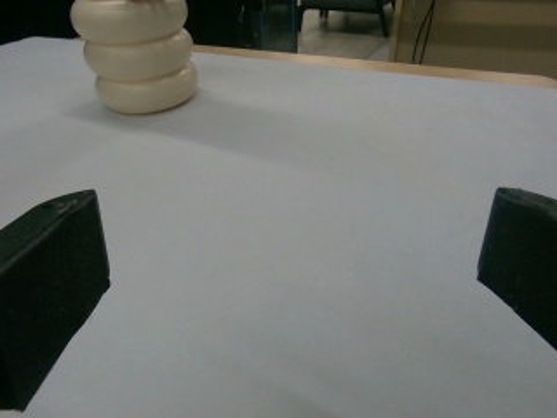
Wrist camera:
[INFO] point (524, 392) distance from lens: 0.14 metres
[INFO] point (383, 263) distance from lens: 0.20 metres
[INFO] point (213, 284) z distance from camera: 0.19 metres
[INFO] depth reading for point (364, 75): 0.42 metres
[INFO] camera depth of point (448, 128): 0.32 metres
